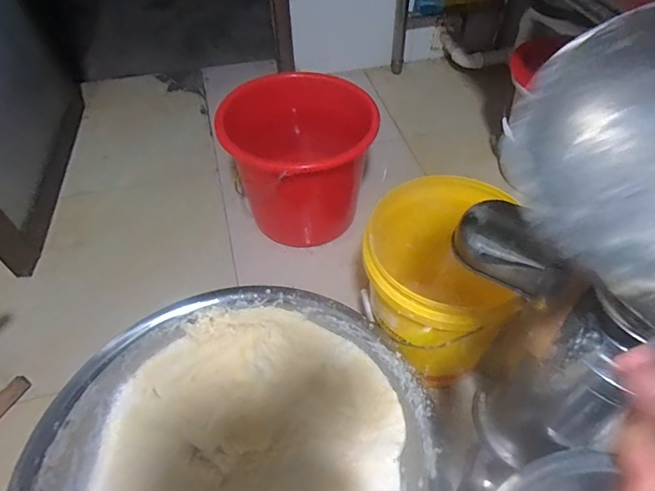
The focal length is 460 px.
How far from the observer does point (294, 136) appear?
1125 mm

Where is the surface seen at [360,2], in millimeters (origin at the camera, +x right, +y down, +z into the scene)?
(117, -827, 1542)

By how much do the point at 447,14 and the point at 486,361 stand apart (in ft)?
4.14

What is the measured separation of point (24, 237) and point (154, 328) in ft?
1.65

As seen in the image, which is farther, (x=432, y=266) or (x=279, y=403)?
(x=432, y=266)

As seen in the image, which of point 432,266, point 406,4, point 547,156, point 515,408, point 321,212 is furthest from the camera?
point 406,4

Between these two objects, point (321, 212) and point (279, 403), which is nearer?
point (279, 403)

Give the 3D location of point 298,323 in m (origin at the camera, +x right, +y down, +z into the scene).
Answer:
(-0.054, 0.151, 0.898)

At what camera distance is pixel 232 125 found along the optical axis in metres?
1.07

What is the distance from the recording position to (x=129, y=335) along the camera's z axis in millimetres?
856

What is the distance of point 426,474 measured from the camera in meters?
0.71

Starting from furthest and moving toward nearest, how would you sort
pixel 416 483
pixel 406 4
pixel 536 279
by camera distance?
pixel 406 4
pixel 416 483
pixel 536 279

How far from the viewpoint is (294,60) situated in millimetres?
1590

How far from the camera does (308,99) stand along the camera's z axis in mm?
1110

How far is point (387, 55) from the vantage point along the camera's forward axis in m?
1.68

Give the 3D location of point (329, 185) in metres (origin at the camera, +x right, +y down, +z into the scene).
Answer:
(0.008, -0.139, 1.051)

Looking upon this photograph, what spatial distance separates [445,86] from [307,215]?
915 mm

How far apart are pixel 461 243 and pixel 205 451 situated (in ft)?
1.82

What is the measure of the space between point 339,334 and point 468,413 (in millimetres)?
314

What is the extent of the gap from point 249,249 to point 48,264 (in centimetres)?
48.1

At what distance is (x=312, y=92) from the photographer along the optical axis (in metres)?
1.11

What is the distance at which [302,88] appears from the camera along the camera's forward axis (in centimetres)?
109.7

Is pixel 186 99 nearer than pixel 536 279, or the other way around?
pixel 536 279
